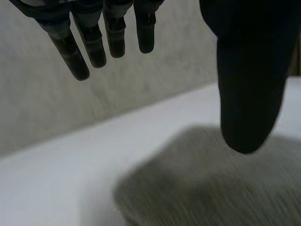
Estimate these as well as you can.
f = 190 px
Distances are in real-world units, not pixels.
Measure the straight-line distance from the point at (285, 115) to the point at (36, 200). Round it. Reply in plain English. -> Between the point at (285, 115) and the point at (36, 200), the distance is 0.48 m.
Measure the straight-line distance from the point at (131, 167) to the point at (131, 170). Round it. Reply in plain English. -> Between the point at (131, 167) and the point at (131, 170), the distance is 0.01 m.
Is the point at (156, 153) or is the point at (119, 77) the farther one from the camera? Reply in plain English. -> Of the point at (156, 153) and the point at (119, 77), the more remote from the camera is the point at (119, 77).
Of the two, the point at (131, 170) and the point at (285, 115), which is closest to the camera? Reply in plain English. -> Comparing the point at (131, 170) and the point at (285, 115), the smaller distance from the camera belongs to the point at (131, 170).
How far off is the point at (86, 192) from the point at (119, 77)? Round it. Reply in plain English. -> The point at (86, 192) lies at a distance from the point at (119, 77) of about 0.46 m.
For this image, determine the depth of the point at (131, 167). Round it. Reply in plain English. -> The distance from the camera to the point at (131, 167) is 0.32 m.
